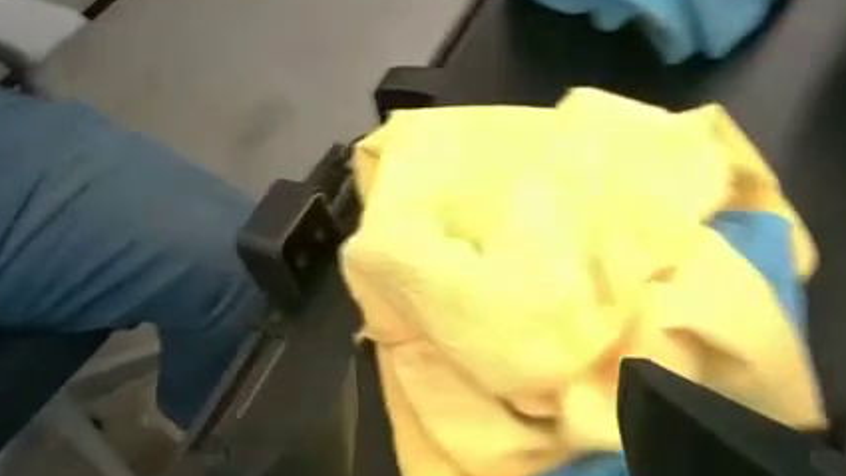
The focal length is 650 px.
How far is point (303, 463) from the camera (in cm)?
7.5
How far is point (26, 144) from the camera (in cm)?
70.1
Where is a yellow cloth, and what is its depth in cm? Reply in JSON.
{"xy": [558, 287], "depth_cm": 24.8}
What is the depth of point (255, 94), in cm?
180.8
